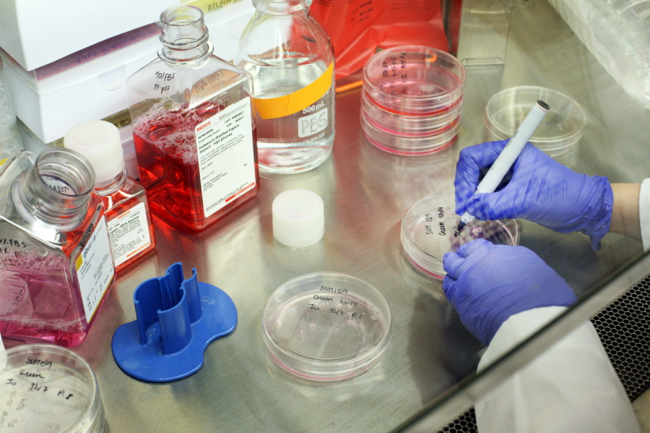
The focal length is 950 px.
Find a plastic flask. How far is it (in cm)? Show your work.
Pixel: (193, 126)
Endpoints: (179, 6), (203, 228)
Apparent span = √((203 − 179)² + (228 − 6)²) = 223 px
Real span ≈ 17.8 cm
Depth = focal length × real span / apparent span = 950 × 17.8 / 223 = 75.8 cm
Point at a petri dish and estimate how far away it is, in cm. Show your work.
Pixel: (326, 326)
Endpoints: (262, 326), (389, 326)
Apparent span = 389 − 262 = 127 px
Real span ≈ 9.6 cm
Depth = focal length × real span / apparent span = 950 × 9.6 / 127 = 71.8 cm
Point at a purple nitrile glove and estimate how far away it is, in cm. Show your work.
Pixel: (535, 192)
Endpoints: (456, 171), (610, 212)
Apparent span = √((610 − 456)² + (212 − 171)²) = 159 px
Real span ≈ 13.2 cm
Depth = focal length × real span / apparent span = 950 × 13.2 / 159 = 78.9 cm
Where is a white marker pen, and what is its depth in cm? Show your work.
Pixel: (509, 154)
Endpoints: (457, 231), (545, 102)
Apparent span = √((545 − 457)² + (231 − 102)²) = 156 px
Real span ≈ 12.7 cm
Depth = focal length × real span / apparent span = 950 × 12.7 / 156 = 77.3 cm
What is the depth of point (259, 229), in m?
0.811
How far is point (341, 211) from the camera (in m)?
0.829
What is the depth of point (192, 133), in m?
0.746
